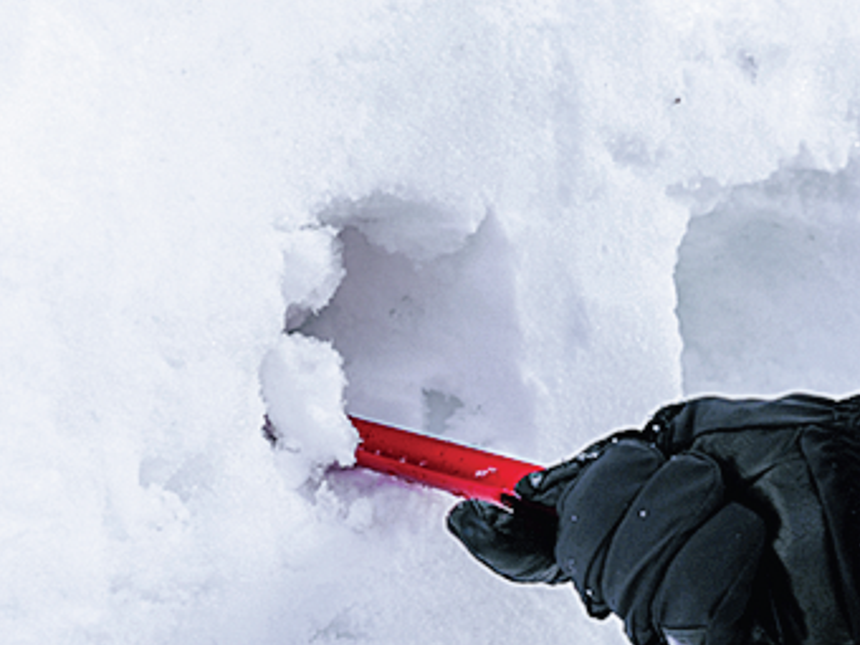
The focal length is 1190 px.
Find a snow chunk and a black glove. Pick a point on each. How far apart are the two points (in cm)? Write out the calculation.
Snow chunk: pixel (307, 403), depth ≈ 65.6 cm
Black glove: pixel (517, 527), depth ≈ 57.5 cm
Gap in the image plane ≈ 11.6 cm
Depth gap = 65.6 − 57.5 = 8.1 cm
Straight-line distance = √(gap in the image plane² + depth gap²) = √(11.6² + 8.1²) = 14.1 cm
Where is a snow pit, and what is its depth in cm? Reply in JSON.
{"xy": [426, 317], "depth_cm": 73.9}
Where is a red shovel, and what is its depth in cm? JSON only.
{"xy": [438, 464], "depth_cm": 66.3}
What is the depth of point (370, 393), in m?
0.748
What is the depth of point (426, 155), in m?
0.674
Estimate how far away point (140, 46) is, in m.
0.664
